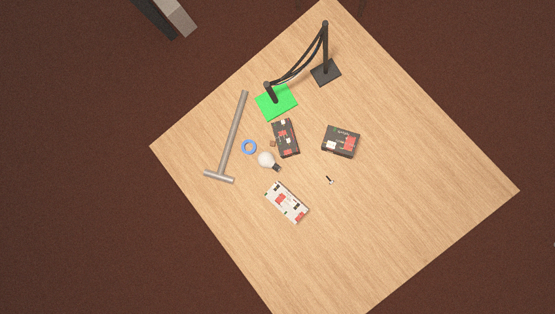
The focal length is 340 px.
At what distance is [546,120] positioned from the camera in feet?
6.055

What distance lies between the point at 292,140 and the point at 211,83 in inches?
48.21

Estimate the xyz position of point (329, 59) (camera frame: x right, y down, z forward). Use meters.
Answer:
(0.181, -0.337, 1.169)

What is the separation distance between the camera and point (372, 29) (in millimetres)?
2039

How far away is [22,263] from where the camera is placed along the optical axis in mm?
2209

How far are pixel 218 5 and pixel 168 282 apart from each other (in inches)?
70.28

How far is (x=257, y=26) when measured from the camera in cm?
214.9

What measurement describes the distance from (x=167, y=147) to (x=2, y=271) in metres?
1.891

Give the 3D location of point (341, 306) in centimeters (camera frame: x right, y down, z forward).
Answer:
(20.7, 48.5, 109.1)

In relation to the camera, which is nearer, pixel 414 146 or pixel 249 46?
pixel 414 146

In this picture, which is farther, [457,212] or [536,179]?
[536,179]

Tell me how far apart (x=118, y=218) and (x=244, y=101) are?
4.700ft

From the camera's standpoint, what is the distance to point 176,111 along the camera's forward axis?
2.167 metres

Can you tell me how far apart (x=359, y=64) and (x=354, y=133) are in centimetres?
27.4

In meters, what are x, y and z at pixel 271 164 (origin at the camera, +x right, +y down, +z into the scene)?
(-0.021, 0.025, 1.128)

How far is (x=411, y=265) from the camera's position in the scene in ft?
3.524

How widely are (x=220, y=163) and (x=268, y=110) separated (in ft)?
0.819

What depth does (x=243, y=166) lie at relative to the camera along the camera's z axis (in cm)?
118.8

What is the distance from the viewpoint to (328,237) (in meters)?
1.120

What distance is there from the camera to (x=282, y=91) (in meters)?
1.181
